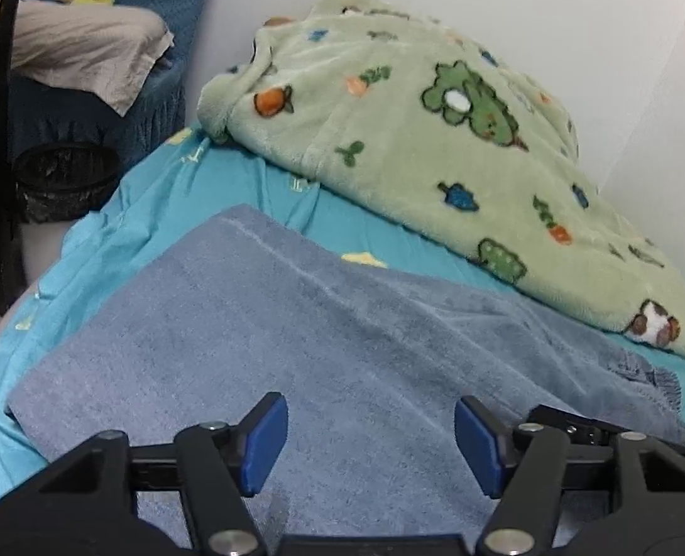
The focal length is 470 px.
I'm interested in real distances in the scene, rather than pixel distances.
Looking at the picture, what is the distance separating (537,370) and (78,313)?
39.0 centimetres

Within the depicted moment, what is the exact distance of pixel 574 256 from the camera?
601 mm

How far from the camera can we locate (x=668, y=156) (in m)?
0.97

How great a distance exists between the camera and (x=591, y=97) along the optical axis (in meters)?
1.11

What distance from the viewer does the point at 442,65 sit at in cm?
69.5

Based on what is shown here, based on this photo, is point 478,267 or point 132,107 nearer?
point 478,267

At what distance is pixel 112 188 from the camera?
29.29 inches

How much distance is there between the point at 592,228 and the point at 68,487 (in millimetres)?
758

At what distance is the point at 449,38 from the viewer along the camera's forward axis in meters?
0.77

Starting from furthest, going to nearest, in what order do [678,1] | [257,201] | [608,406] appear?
[678,1]
[257,201]
[608,406]

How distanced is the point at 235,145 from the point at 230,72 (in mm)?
109

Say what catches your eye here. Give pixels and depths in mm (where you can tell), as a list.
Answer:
- green cartoon blanket (425,142): 623 mm
- teal bedsheet (123,217): 410 mm
- ribbed hem (648,377): 442 mm
- blue garment (337,330)

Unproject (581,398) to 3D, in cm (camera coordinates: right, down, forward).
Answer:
(22.6, 11.4, 39.1)

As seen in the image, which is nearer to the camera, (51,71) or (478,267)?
(478,267)

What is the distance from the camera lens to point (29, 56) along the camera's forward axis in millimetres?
630

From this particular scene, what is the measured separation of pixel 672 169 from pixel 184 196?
1.12 m

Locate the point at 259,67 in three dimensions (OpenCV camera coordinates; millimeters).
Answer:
(-123, -304, 622)

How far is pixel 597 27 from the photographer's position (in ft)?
3.27
